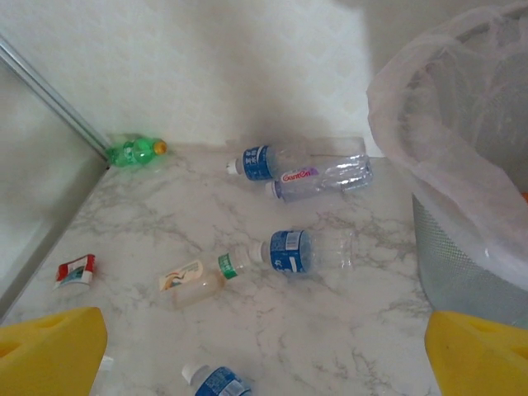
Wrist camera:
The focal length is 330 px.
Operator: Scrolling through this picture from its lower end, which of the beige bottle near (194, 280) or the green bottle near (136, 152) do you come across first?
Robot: the beige bottle
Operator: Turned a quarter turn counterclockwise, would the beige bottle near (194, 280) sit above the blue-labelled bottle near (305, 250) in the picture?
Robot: no
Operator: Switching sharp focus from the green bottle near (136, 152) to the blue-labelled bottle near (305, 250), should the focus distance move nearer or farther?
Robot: nearer
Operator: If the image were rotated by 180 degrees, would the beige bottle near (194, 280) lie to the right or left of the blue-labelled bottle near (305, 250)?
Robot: right
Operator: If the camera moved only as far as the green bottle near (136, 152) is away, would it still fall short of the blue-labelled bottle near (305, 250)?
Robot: no
